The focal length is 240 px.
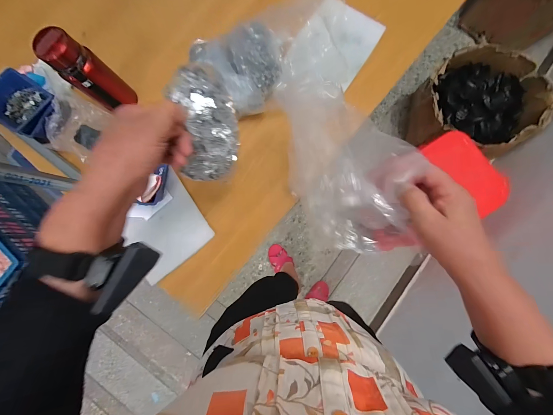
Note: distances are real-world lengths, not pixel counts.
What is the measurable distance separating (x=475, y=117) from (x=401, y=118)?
396 millimetres

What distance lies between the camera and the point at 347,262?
1.314 m

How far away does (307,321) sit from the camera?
1.160 feet

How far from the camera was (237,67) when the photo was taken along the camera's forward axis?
604 millimetres

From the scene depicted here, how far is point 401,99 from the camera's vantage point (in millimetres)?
1431

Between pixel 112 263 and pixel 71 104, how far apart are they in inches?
25.20

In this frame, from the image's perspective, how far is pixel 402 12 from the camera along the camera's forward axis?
0.654 meters

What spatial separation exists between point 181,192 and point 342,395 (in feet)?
1.857

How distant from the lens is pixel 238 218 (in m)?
0.609

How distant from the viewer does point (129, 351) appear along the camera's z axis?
4.593ft

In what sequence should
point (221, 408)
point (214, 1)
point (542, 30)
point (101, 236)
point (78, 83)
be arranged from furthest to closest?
point (542, 30)
point (214, 1)
point (78, 83)
point (101, 236)
point (221, 408)

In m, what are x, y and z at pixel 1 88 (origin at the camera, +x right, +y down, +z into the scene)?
(-0.729, -0.316, 0.628)

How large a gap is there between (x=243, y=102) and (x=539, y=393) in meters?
0.629

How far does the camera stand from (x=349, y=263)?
4.315ft

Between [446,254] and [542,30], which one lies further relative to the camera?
[542,30]

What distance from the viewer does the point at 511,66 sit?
1.085 metres

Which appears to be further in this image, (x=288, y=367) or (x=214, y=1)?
(x=214, y=1)

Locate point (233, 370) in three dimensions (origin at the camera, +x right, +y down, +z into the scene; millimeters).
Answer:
(-42, 160, 232)

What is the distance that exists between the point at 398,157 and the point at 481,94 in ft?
3.847

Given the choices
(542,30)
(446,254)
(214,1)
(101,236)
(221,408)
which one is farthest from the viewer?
(542,30)

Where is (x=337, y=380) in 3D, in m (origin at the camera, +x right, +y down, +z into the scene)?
(0.057, 0.161, 0.221)

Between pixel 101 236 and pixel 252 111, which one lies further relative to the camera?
pixel 252 111

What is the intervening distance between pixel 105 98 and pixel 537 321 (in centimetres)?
83.8
